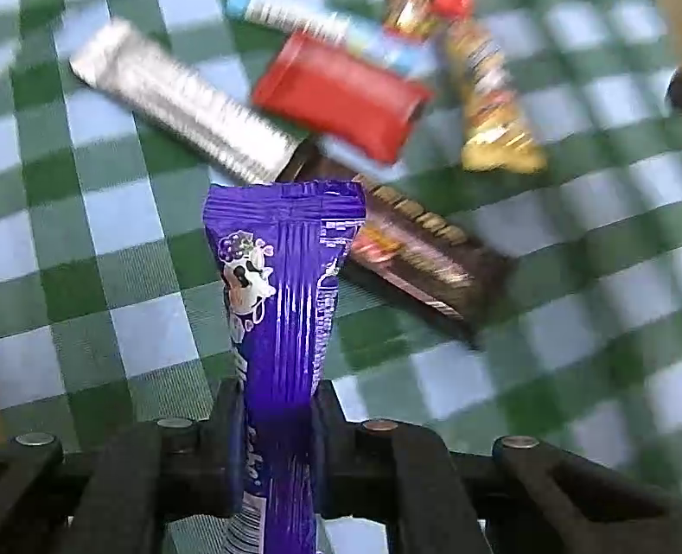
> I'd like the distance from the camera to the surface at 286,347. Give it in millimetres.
132mm
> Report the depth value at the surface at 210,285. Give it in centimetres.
27.8cm
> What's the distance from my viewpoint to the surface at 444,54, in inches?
13.7in
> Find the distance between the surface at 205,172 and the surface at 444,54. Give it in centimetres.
15.5cm
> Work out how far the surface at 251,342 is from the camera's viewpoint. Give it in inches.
5.2in
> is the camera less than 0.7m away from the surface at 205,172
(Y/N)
Y
